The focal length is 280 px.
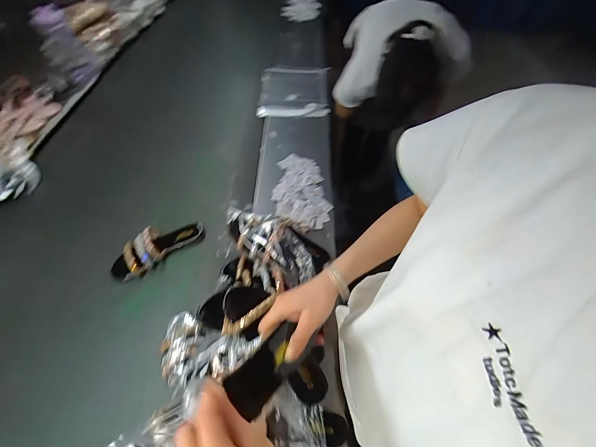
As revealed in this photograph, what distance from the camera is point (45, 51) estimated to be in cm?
122.1

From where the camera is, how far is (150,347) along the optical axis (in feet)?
2.42

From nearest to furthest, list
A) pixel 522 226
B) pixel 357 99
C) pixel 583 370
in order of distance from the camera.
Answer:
pixel 583 370 → pixel 522 226 → pixel 357 99

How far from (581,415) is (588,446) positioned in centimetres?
1.5

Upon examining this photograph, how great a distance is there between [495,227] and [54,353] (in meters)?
0.91

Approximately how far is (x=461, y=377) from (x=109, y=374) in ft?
2.63

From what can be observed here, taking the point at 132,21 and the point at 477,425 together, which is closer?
the point at 477,425

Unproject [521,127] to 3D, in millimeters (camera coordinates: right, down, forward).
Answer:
(165, -70, 206)

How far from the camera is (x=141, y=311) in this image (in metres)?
0.75

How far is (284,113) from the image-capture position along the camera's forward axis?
3.592 feet

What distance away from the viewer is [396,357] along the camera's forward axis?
30.7 centimetres

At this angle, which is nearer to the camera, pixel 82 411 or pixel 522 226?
pixel 522 226

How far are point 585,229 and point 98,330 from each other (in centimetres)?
91.4

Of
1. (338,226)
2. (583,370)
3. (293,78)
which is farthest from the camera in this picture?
(338,226)

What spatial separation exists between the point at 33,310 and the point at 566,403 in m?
0.94

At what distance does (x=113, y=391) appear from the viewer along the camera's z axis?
0.68 m

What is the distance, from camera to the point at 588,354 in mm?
159

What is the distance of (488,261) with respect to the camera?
0.21 m

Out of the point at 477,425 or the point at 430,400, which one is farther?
the point at 430,400

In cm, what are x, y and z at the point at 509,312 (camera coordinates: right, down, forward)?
(14.9, 6.3, 19.7)

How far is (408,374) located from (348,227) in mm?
1396

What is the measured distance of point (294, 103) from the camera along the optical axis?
43.83 inches

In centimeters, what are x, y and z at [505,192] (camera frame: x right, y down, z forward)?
(15.5, -2.3, 20.9)
